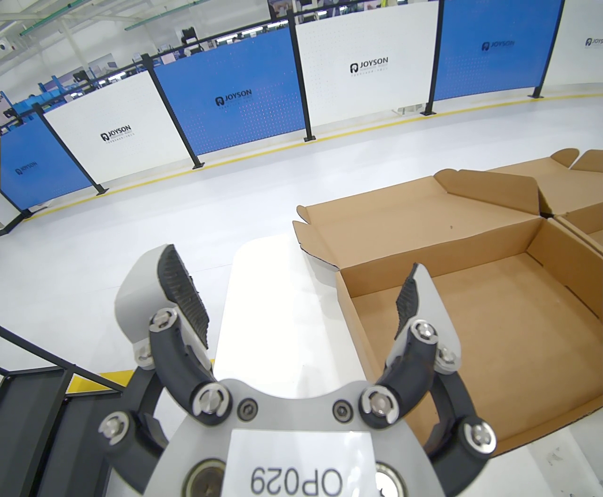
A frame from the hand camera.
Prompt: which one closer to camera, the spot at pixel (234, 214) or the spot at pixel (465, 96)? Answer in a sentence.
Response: Between the spot at pixel (465, 96) and the spot at pixel (234, 214), the nearer to the camera turns out to be the spot at pixel (234, 214).

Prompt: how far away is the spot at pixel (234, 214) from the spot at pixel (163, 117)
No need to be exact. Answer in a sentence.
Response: The spot at pixel (234, 214) lies at a distance from the spot at pixel (163, 117) of about 1.7 m.

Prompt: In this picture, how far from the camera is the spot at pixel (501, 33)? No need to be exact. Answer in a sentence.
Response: The estimated depth of the spot at pixel (501, 33) from the camera is 2.0 m.

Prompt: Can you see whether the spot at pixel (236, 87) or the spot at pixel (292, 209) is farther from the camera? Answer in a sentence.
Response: Of the two, the spot at pixel (236, 87) and the spot at pixel (292, 209), the farther is the spot at pixel (236, 87).

